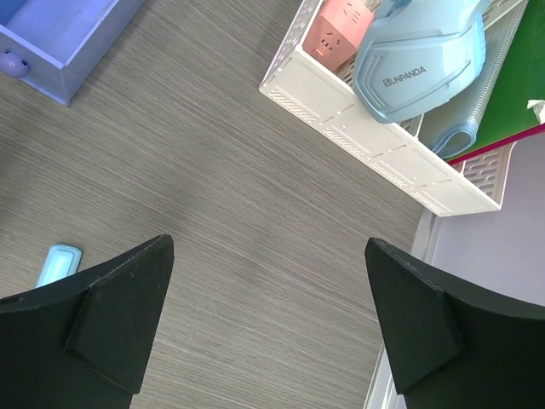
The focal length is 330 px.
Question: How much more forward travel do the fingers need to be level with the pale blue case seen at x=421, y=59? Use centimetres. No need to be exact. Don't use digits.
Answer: Sixteen centimetres.

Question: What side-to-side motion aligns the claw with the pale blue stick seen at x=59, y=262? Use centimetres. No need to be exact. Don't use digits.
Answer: Left seventeen centimetres.

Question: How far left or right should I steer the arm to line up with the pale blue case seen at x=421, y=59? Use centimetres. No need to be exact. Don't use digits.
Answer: Right eleven centimetres.

